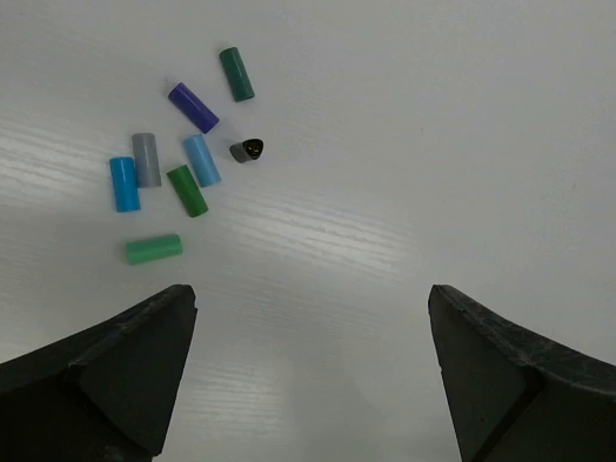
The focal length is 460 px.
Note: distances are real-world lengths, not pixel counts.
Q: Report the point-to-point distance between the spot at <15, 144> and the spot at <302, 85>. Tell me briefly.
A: approx 16.7cm
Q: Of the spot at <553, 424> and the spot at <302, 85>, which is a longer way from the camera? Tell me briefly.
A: Looks like the spot at <302, 85>.
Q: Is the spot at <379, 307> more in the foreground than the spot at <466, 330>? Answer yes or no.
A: no
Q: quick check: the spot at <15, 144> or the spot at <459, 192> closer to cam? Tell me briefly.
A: The spot at <15, 144>, it seems.
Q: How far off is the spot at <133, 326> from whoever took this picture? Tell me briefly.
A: 10.8cm or so.
